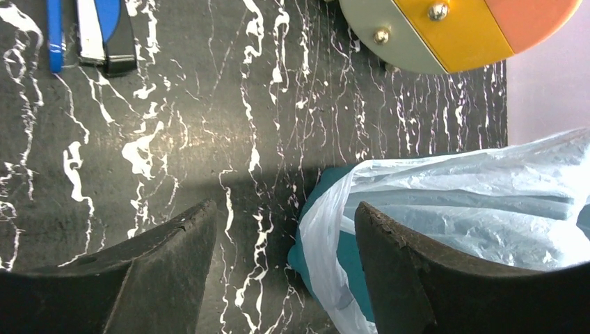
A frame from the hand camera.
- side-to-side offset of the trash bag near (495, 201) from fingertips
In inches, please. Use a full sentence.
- Measured sideways from the fingers, the position of the trash bag near (495, 201) is 4.7 inches right.
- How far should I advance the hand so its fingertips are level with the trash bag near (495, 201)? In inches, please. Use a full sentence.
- Ignoring sideways offset, the trash bag near (495, 201) is ahead of the fingertips along the gripper's axis by 0.5 inches.
